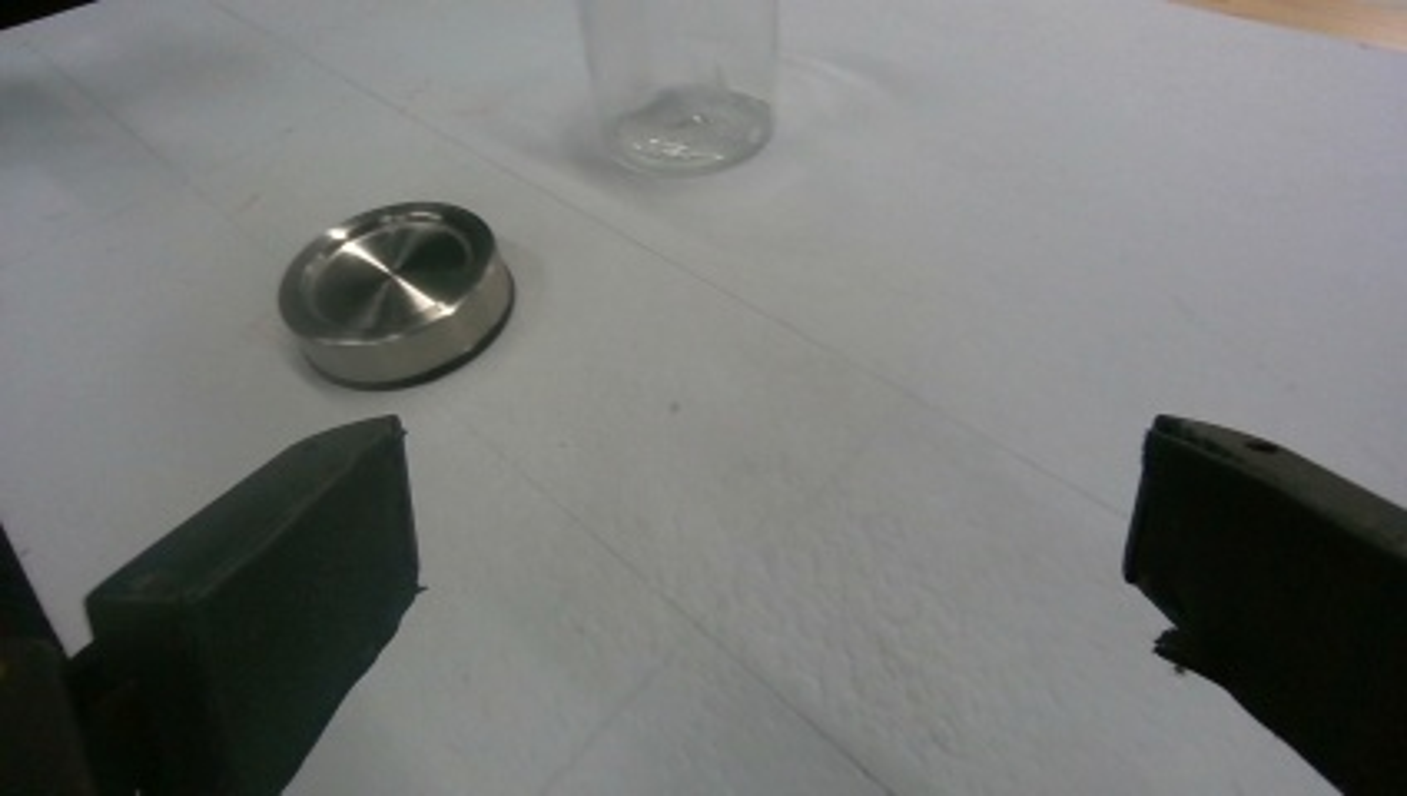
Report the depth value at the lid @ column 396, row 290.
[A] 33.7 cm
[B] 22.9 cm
[B]
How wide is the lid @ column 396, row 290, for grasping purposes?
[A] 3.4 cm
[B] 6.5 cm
[B]
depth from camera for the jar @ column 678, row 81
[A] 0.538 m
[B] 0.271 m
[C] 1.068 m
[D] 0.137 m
[B]
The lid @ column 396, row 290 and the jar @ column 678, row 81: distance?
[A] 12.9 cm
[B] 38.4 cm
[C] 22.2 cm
[A]
